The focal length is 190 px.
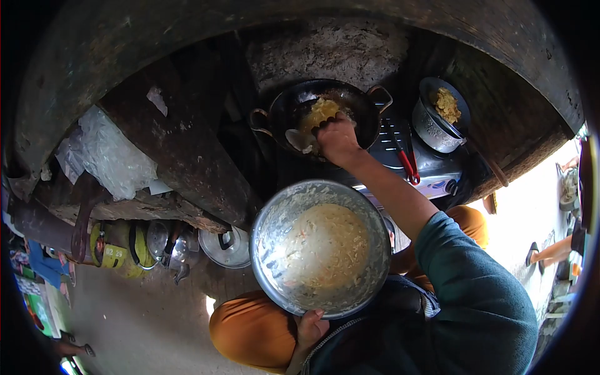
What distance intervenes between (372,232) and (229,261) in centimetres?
48.0

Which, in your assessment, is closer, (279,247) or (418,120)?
(279,247)

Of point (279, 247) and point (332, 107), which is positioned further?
point (332, 107)

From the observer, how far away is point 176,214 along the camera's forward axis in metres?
0.216

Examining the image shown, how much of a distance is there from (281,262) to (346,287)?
12.9cm

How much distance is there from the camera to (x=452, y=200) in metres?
0.506

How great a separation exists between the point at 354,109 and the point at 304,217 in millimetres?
359

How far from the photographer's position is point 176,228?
1.564 feet

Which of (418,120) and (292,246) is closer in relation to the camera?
(292,246)

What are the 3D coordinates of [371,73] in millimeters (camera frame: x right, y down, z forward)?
(280, -432, 619)

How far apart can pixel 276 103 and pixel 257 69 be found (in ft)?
0.597

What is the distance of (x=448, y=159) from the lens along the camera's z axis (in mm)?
503

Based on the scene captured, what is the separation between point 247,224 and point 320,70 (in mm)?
571

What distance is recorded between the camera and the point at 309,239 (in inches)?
14.41

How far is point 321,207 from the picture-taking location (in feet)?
1.274

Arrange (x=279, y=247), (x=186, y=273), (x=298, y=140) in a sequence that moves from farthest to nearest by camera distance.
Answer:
(x=186, y=273) → (x=298, y=140) → (x=279, y=247)

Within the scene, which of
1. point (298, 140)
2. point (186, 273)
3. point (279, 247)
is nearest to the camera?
point (279, 247)

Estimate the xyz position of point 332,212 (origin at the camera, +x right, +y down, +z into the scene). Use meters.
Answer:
(0.067, 0.054, 0.380)

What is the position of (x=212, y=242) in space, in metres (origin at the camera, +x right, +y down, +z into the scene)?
(-0.291, 0.192, 0.583)

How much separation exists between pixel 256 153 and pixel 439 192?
0.646 meters

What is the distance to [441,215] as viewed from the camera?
22.8 cm

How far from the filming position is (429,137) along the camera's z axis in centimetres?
47.1

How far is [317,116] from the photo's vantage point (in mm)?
529
